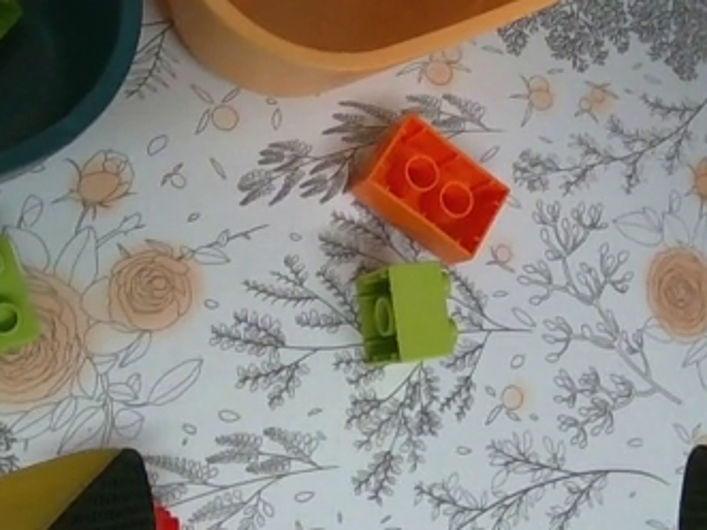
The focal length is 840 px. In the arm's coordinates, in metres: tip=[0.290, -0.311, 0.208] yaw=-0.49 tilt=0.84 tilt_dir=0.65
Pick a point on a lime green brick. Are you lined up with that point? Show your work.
Lime green brick: pixel (402, 308)
Where the gripper would land if lowered vertically: (157, 450)
Gap right in the picture ~ 0.070 m
Gap up in the picture ~ 0.044 m
Picture right, in the arm's axes = (cos(yaw), sin(yaw)) = (cos(-0.49), sin(-0.49)) = (0.882, -0.471)
Picture up, in the arm's axes = (-sin(yaw), cos(yaw)) = (0.471, 0.882)
Move = gap right * picture right + gap up * picture up = 0.070 * (0.882, -0.471) + 0.044 * (0.471, 0.882) = (0.082, 0.006) m
New position = tip + move = (0.290, -0.311) + (0.082, 0.006) = (0.372, -0.305) m
Length of the move = sqrt(0.082**2 + 0.006**2) = 0.082 m
Lined up (within 0.02 m)? 0.082 >= 0.02, so no
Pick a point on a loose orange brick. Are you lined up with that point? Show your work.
Loose orange brick: pixel (434, 186)
Where the gripper would land if lowered vertically: (157, 450)
Gap right in the picture ~ 0.088 m
Gap up in the picture ~ 0.090 m
Picture right, in the arm's axes = (cos(yaw), sin(yaw)) = (cos(-0.49), sin(-0.49)) = (0.882, -0.471)
Picture up, in the arm's axes = (-sin(yaw), cos(yaw)) = (0.471, 0.882)
Move = gap right * picture right + gap up * picture up = 0.088 * (0.882, -0.471) + 0.090 * (0.471, 0.882) = (0.120, 0.038) m
New position = tip + move = (0.290, -0.311) + (0.120, 0.038) = (0.410, -0.273) m
Length of the move = sqrt(0.120**2 + 0.038**2) = 0.126 m
Lined up (within 0.02 m)? 0.126 >= 0.02, so no
